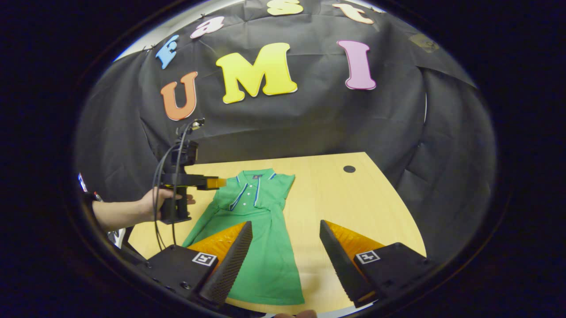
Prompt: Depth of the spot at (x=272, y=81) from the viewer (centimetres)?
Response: It's 52.2 centimetres away.

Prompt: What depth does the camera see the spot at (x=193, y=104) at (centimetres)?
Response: I'd estimate 59.0 centimetres.

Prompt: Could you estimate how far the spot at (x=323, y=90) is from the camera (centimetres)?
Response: I'd estimate 52.4 centimetres.

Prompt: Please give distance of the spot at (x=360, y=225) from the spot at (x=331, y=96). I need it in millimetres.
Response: ~569 millimetres

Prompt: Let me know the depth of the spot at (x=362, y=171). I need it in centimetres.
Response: Around 54.7 centimetres.

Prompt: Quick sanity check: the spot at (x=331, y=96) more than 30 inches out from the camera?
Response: No.

